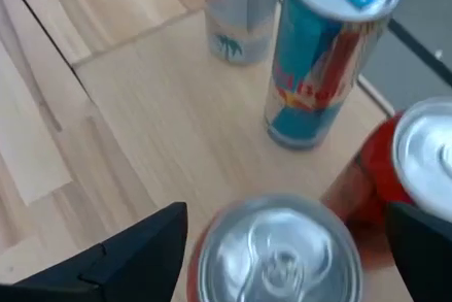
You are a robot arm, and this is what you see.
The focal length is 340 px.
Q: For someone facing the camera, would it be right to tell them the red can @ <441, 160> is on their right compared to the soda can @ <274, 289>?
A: no
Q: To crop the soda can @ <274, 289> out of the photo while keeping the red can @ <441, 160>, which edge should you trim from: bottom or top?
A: bottom
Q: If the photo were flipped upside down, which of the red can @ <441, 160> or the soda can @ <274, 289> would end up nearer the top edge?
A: the soda can
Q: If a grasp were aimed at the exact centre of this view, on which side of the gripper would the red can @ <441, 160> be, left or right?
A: right
